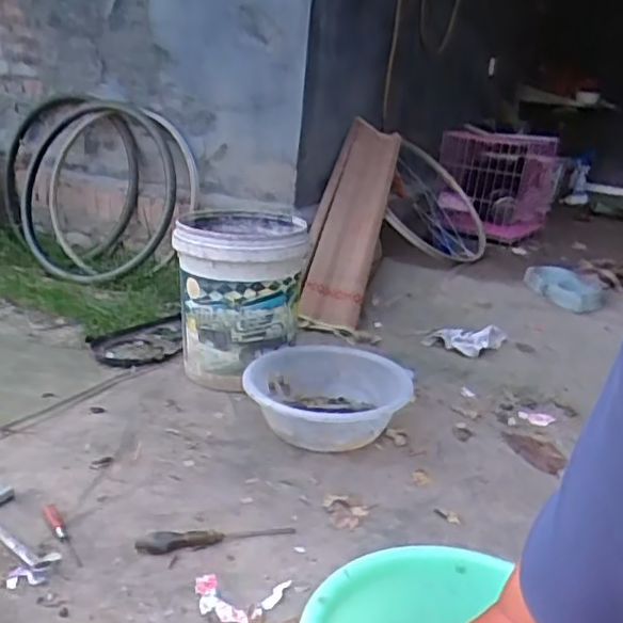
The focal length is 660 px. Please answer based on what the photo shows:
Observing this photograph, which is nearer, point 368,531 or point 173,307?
point 368,531

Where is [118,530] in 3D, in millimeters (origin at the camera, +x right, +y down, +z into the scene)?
(-297, 339, 1021)

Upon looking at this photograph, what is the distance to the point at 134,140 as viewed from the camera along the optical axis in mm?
1971

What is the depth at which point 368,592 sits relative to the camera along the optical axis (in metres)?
0.785

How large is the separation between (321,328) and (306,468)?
2.032 feet

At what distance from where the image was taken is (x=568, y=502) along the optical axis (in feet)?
0.894

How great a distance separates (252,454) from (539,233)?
4.845ft

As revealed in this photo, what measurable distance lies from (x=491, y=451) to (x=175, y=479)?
1.957ft

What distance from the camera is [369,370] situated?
1450mm

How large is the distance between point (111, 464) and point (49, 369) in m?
0.454

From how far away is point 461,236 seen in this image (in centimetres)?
208.4

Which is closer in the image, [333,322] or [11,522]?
[11,522]

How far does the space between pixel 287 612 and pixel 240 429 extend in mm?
494

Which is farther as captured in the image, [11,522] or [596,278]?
[596,278]

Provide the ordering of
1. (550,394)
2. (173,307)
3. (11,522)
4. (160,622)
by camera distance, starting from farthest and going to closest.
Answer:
(173,307) > (550,394) > (11,522) > (160,622)

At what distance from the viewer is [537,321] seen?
67.15 inches

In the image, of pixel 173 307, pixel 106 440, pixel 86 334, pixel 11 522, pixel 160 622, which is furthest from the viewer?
pixel 173 307

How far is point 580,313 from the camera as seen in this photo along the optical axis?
5.683 ft

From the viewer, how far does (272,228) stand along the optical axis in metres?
1.398

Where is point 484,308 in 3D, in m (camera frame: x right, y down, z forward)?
(0.466, -0.007, 1.777)

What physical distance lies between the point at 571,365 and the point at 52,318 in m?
1.346

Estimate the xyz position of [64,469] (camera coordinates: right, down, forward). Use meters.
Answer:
(-0.432, 0.277, 1.156)

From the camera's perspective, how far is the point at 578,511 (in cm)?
26.3
